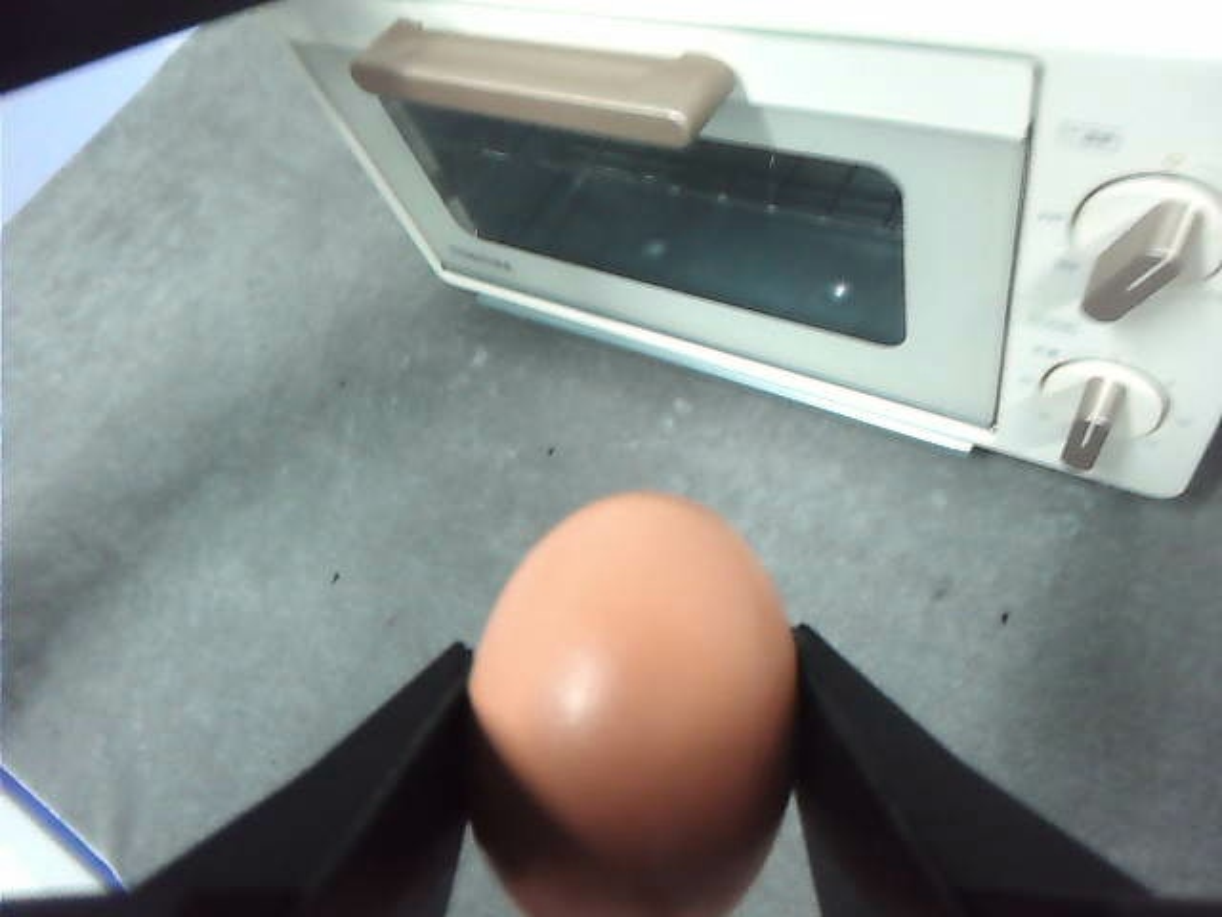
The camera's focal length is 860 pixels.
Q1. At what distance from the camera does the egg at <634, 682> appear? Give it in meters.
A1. Somewhere near 0.093 meters.

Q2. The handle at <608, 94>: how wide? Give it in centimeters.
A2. It's about 2.5 centimeters across.

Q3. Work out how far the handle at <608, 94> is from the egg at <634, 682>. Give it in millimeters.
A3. Roughly 204 millimeters.

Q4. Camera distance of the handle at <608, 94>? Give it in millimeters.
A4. Estimated at 251 millimeters.

